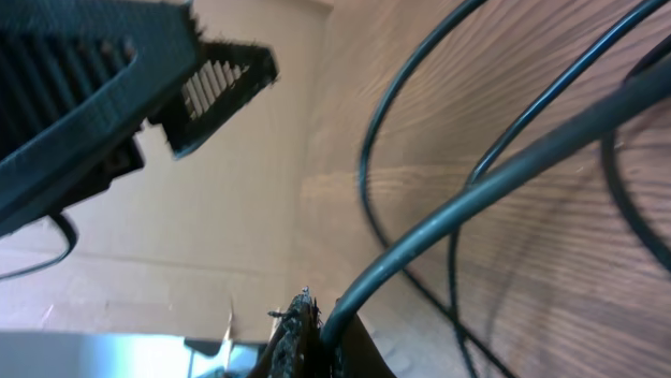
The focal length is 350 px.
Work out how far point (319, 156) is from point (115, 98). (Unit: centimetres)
Somewhere around 58.5 centimetres.
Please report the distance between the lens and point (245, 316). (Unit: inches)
I'd say 29.5 inches.
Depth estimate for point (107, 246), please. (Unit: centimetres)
It's about 68.3 centimetres away.
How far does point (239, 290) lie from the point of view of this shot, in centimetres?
Around 74.8 centimetres.
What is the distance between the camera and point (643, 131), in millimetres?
About 145 millimetres from the camera.
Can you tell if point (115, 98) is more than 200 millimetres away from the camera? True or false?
False.
